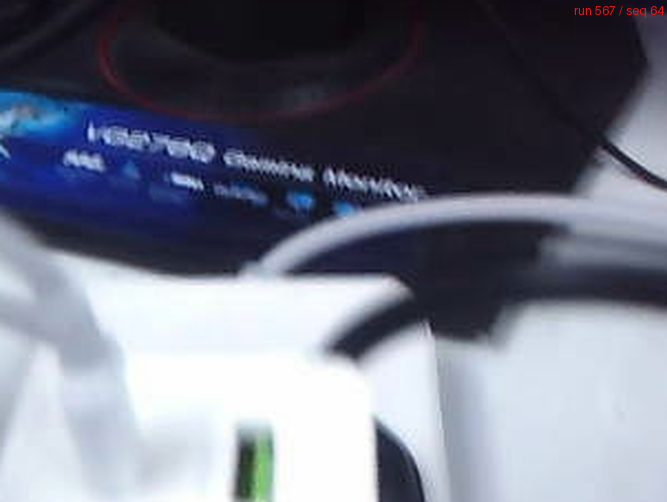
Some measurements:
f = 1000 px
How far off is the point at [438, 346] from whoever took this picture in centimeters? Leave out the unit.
26.2
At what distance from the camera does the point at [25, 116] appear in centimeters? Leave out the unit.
32.7
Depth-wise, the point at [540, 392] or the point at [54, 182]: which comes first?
point at [540, 392]
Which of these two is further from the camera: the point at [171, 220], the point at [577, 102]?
point at [577, 102]
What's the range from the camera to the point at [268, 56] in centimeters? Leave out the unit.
35.0
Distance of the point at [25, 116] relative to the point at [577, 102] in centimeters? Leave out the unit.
18.1
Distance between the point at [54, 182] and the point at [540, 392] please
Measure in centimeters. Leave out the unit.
15.4
